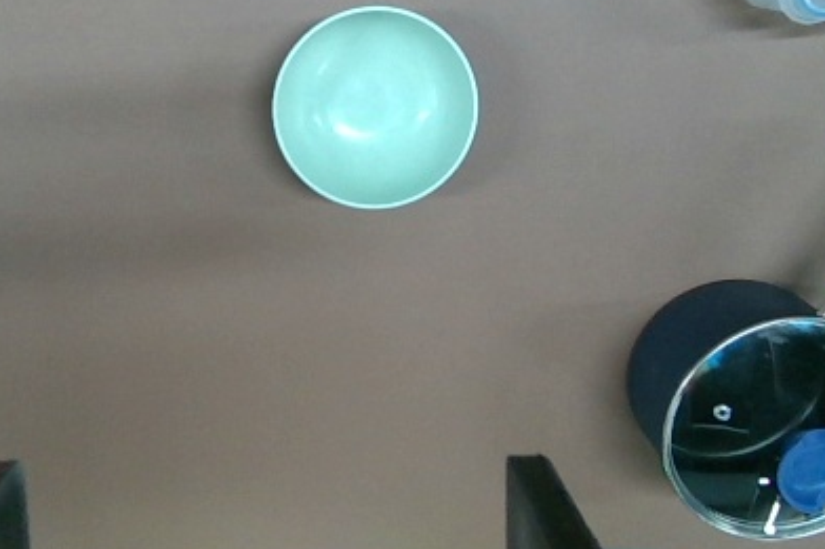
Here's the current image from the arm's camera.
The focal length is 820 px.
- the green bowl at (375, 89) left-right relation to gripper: right
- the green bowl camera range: 570 mm
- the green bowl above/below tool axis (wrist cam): 69 mm up
